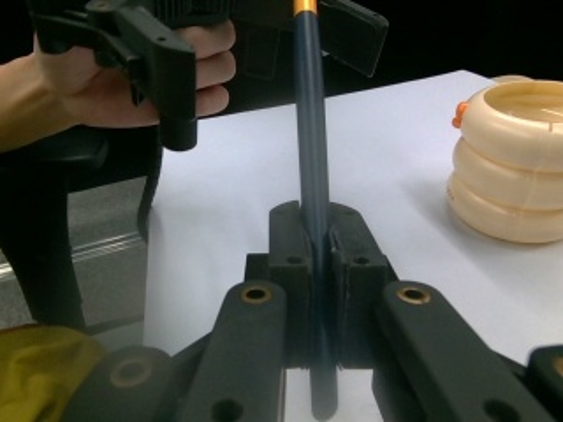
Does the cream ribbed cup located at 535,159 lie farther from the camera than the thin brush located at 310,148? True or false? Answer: True.
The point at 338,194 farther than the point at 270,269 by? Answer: About 296 mm further away.
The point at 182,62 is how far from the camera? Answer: Close to 110 mm.
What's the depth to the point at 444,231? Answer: I'd estimate 316 mm.
